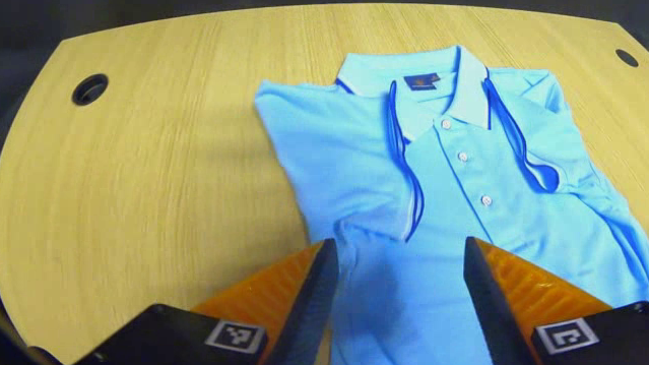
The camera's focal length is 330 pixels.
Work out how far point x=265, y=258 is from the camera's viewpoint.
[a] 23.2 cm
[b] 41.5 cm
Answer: [a]
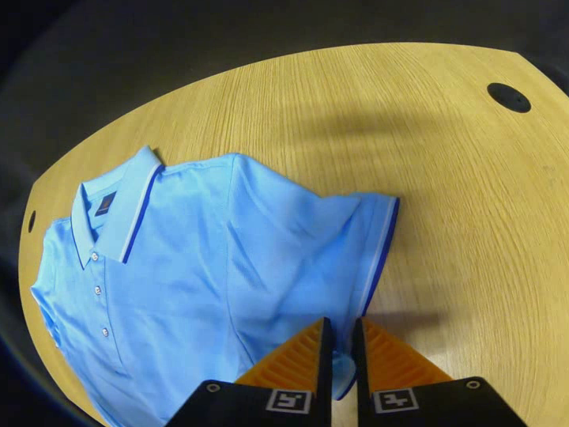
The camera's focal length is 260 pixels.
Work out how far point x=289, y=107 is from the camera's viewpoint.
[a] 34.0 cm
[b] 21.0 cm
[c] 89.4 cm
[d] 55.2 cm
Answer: [b]
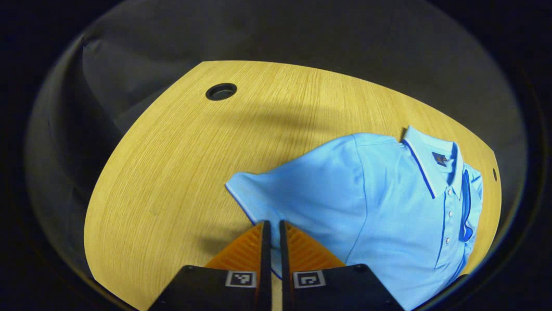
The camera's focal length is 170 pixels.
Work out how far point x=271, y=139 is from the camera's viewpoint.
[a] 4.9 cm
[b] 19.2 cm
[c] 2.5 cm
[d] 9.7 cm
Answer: [b]
